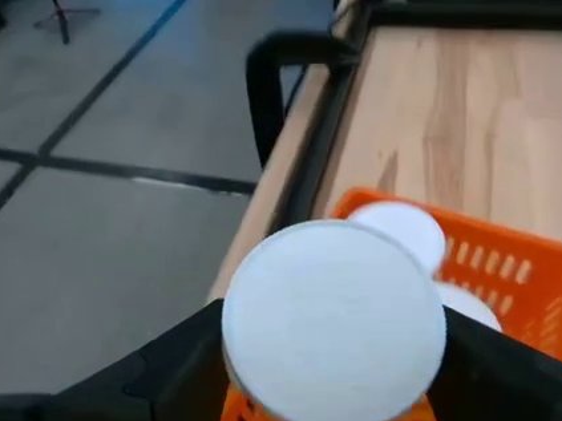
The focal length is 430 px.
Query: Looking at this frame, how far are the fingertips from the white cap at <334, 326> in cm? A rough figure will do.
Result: Approx. 3 centimeters.
